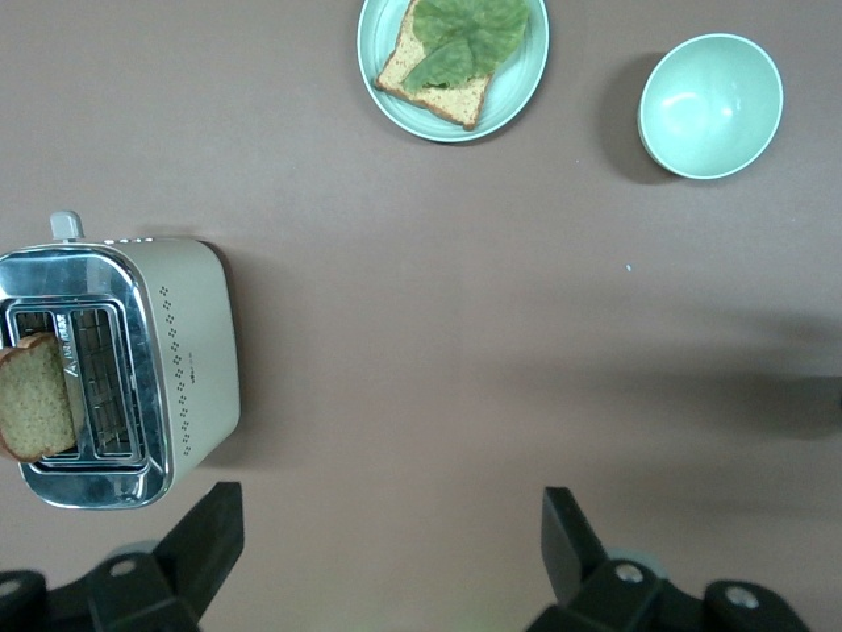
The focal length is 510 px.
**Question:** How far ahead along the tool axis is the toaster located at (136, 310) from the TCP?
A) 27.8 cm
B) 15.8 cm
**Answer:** A) 27.8 cm

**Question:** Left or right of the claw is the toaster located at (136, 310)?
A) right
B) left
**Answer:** B) left

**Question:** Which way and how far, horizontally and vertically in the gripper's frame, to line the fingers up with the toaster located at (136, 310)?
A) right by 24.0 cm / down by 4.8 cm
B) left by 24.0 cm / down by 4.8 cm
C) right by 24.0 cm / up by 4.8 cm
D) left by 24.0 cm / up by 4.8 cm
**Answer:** D) left by 24.0 cm / up by 4.8 cm

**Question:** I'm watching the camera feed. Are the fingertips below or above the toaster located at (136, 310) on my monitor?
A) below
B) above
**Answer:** A) below

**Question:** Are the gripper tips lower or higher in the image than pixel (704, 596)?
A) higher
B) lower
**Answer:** A) higher

